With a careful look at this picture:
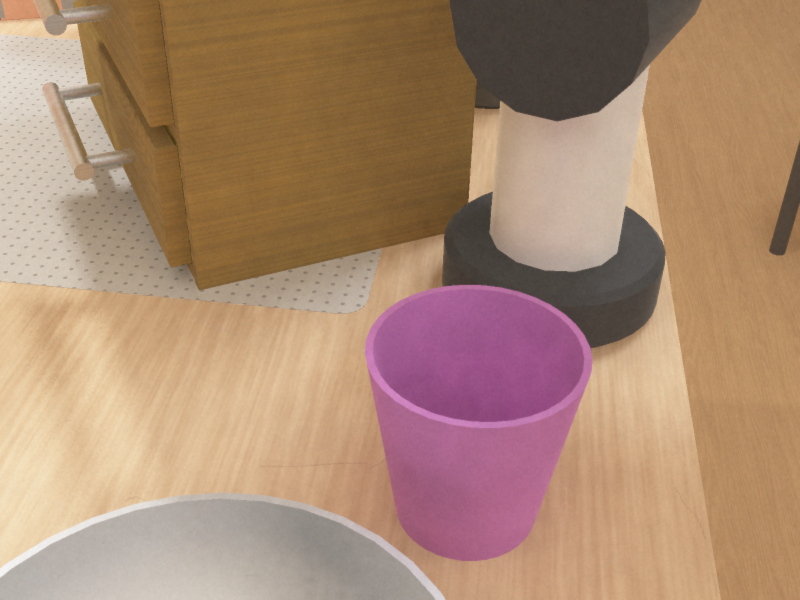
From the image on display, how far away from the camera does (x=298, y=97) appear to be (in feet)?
1.655

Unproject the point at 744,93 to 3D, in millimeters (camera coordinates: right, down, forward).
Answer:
(801, -480, 2309)

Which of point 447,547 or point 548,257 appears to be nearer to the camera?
point 447,547

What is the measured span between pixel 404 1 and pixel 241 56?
8.8 centimetres

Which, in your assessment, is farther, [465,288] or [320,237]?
[320,237]

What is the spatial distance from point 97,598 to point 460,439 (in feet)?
0.461

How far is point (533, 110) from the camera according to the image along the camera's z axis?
0.443 metres

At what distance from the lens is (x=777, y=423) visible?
1.399 m

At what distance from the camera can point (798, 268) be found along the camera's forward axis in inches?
67.66

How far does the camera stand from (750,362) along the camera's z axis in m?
1.508

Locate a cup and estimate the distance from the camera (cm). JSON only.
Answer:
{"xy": [474, 378], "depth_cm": 42.3}

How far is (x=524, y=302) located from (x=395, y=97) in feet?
0.580

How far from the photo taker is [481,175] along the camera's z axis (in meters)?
0.655

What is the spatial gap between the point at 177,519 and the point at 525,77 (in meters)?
0.236

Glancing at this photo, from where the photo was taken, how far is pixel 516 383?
0.416m

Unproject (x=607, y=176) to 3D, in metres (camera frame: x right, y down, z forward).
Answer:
(0.099, -0.059, 0.476)

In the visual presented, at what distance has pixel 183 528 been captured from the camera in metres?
0.363
